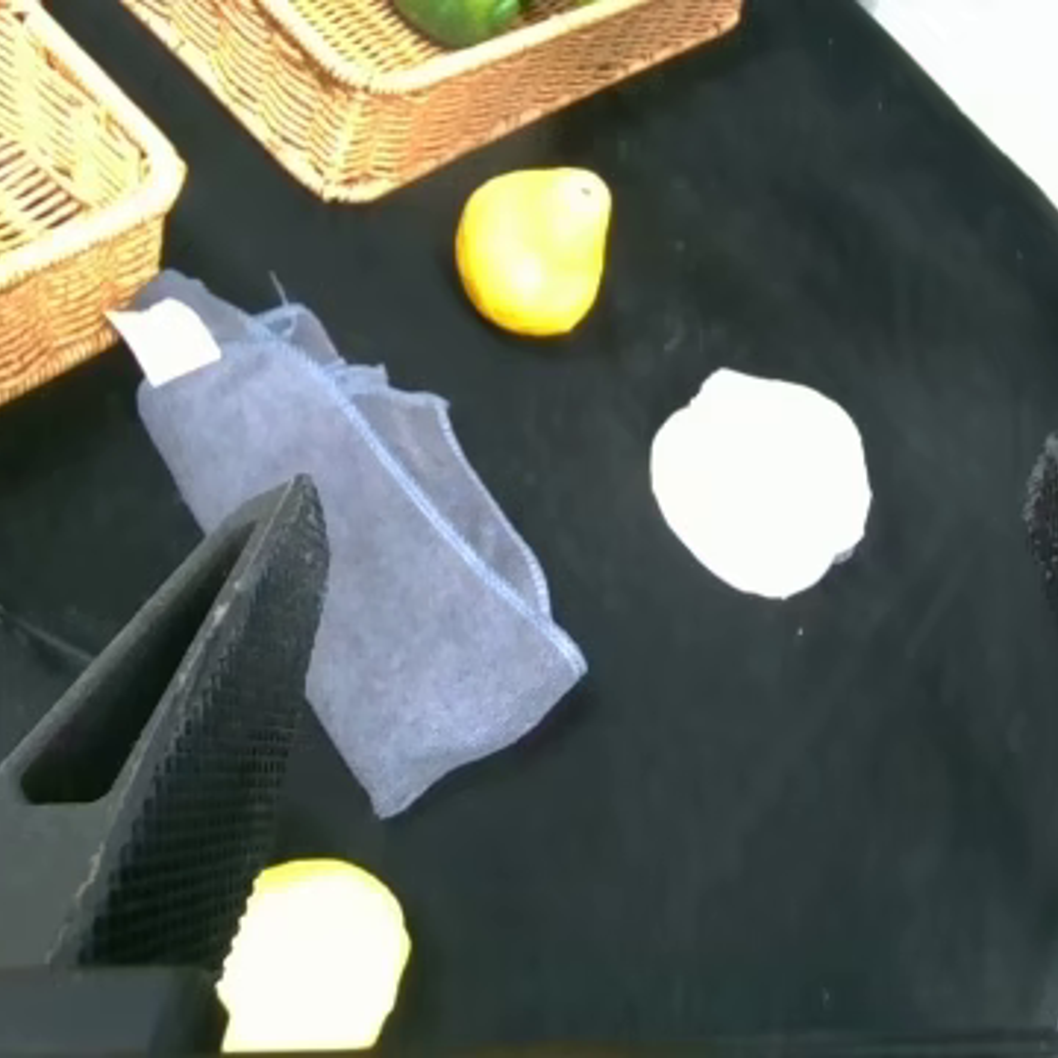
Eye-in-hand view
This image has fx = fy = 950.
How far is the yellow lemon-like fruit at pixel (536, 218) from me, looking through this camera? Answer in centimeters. In camera coordinates, the yellow lemon-like fruit at pixel (536, 218) has a depth of 41.0 centimeters.
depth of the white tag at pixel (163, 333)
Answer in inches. The distance between the lens and the white tag at pixel (163, 333) is 13.0 inches.
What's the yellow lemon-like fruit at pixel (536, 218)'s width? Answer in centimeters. The breadth of the yellow lemon-like fruit at pixel (536, 218) is about 6.5 centimeters.
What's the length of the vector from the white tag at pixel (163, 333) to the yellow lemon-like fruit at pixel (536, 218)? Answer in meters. The vector from the white tag at pixel (163, 333) to the yellow lemon-like fruit at pixel (536, 218) has a length of 0.162 meters.
